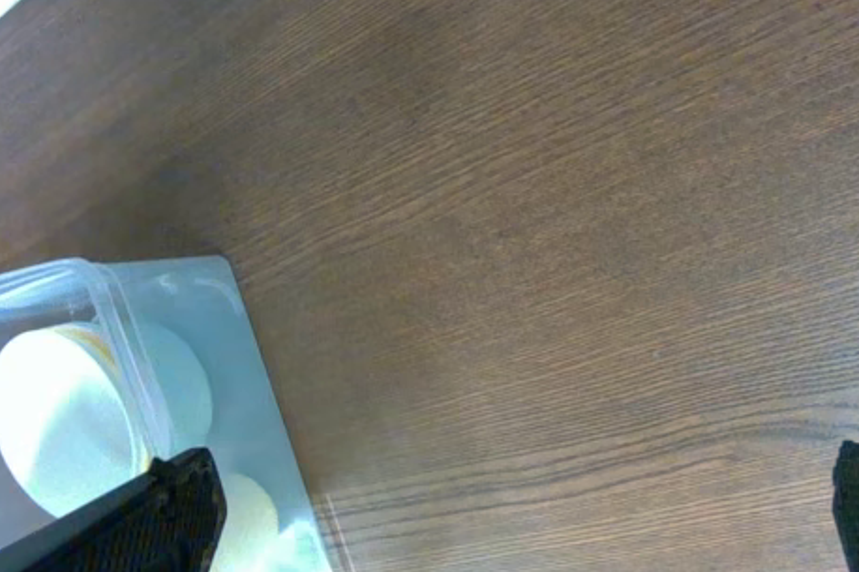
(1) Robot self-check: advance 9 cm in gripper direction; still short of the container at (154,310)? (yes/no)
Solution: Yes
(2) My fingers vs the container: how far apart, left to right in centimeters? Digits only. Use signs: + is right.
Solution: -19.3
